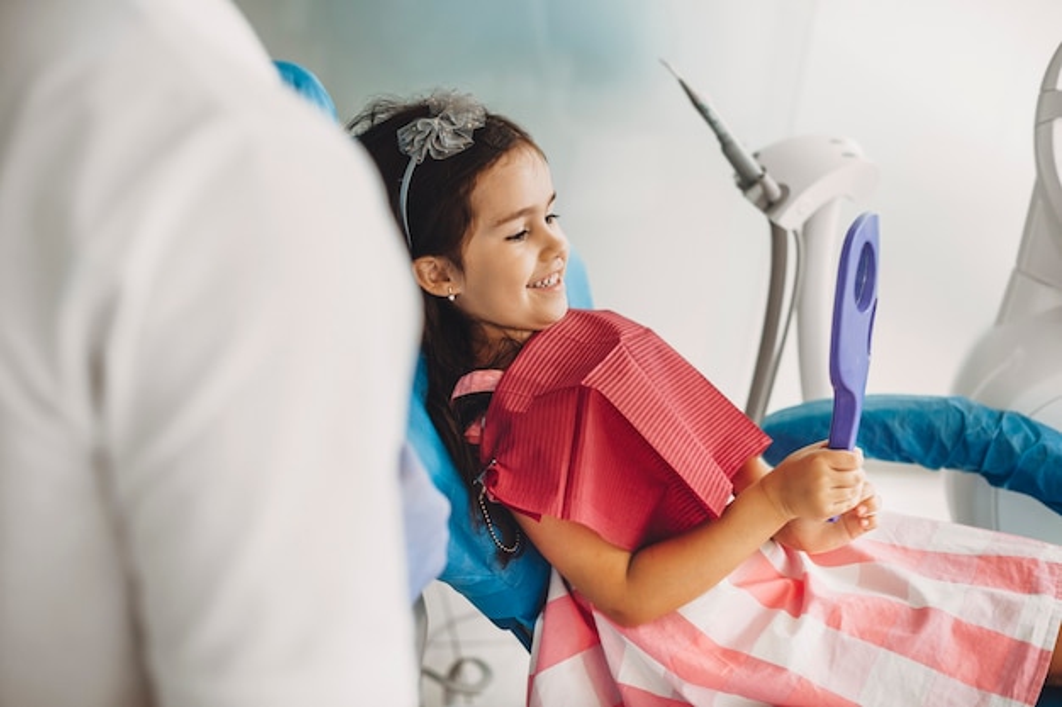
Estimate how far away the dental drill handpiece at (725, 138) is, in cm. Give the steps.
Opposite edges: (659, 59), (782, 199)
Physical size: about 26.1 cm
Size in the image = sqrt((782 - 659)^2 + (199 - 59)^2) = 186 px
Focal length: about 1000 px
Depth = focal length * physical size / size in the image = 1000 * 26.1 / 186 = 140.3 cm
